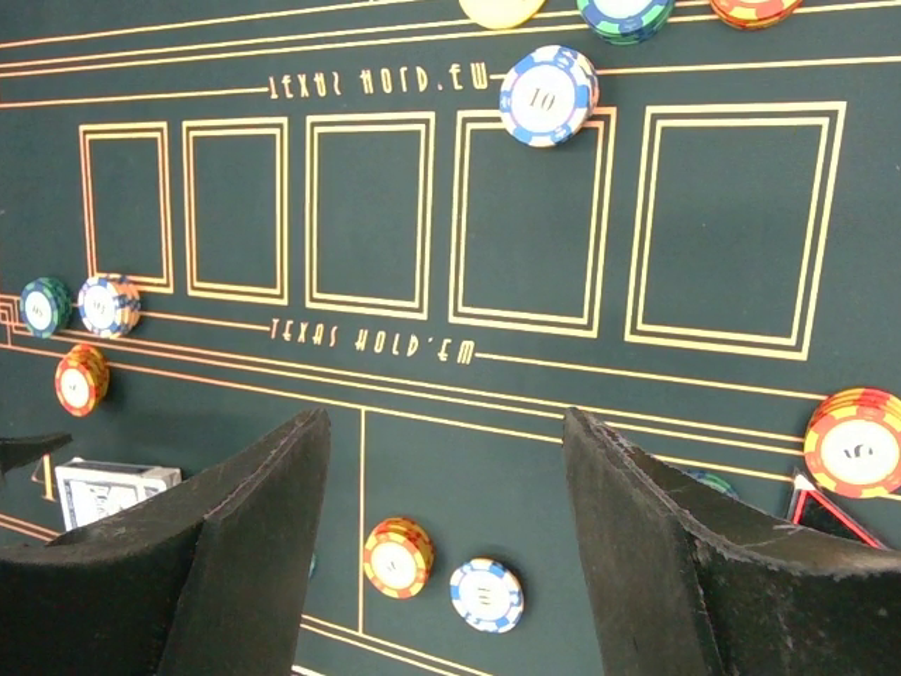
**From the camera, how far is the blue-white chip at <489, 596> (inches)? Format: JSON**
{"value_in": 13.1}

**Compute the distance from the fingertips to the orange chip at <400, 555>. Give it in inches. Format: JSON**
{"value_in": 8.6}

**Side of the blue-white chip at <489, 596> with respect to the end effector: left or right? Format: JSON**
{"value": "right"}

